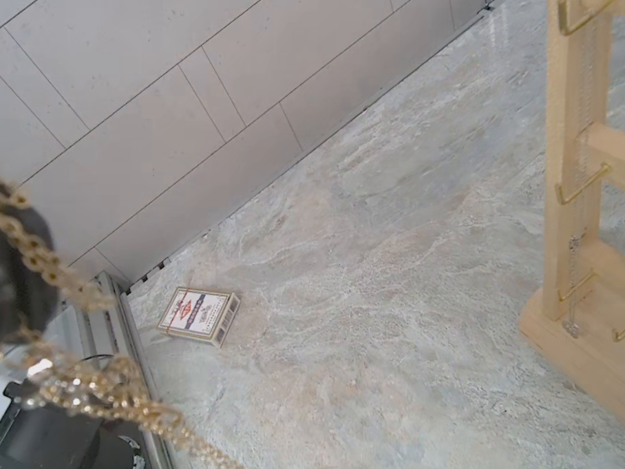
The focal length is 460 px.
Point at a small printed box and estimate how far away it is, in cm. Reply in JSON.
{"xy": [200, 312], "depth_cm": 55.3}
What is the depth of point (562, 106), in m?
0.239
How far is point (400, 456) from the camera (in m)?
0.384
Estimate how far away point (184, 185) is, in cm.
69.6
